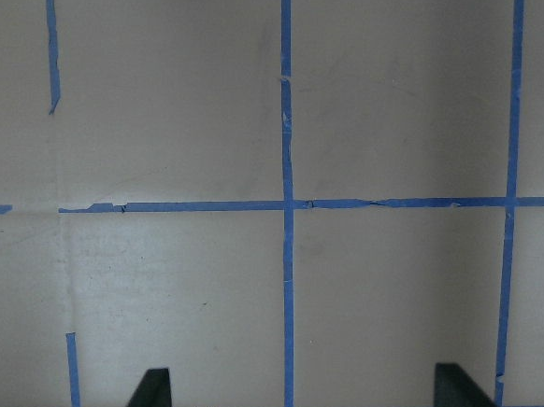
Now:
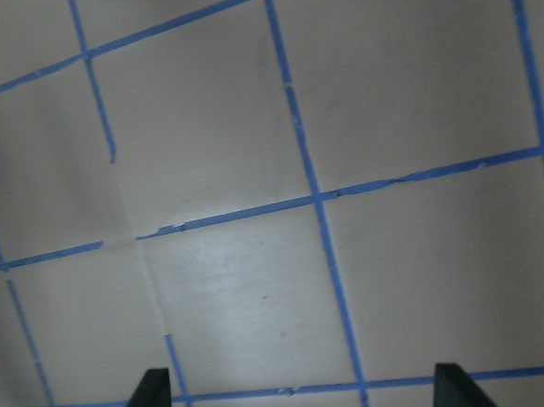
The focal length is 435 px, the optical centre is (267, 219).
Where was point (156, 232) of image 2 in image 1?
[88, 208]
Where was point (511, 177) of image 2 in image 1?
[477, 222]
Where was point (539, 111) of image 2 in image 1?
[512, 166]
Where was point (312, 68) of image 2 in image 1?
[314, 68]
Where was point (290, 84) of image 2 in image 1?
[288, 78]
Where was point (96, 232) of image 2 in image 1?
[5, 192]
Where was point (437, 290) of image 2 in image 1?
[388, 321]
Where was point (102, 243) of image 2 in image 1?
[12, 207]
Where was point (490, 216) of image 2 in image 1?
[451, 255]
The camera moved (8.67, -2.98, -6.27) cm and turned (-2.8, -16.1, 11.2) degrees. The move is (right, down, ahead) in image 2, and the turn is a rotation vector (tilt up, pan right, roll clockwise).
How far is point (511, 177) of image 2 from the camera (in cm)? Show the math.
Match in image 1: (477, 222)
Lens distortion: small
Corrected for the turn = (477, 222) rotated by (2.8, 16.1, -11.2) degrees = (650, 136)
Shift in x = 650 - 511 = 139 px
Pixels from centre = 650 - 267 = 383 px
Depth = (focal length * move right - pixels from centre * move ahead) / shift = (435 * 8.67 - 383 * (-6.27)) / 139 = (3771.45 - (-2401.41)) / 139 = 6172.86 / 139 = 44.4 cm
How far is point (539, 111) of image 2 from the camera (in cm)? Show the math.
Match in image 1: (512, 166)
Lens distortion: small
Corrected for the turn = (512, 166) rotated by (2.8, 16.1, -11.2) degrees = (690, 57)
Shift in x = 690 - 539 = 151 px
Pixels from centre = 690 - 267 = 423 px
Depth = (focal length * move right - pixels from centre * move ahead) / shift = (435 * 8.67 - 423 * (-6.27)) / 151 = (3771.45 - (-2652.21)) / 151 = 6423.66 / 151 = 42.5 cm
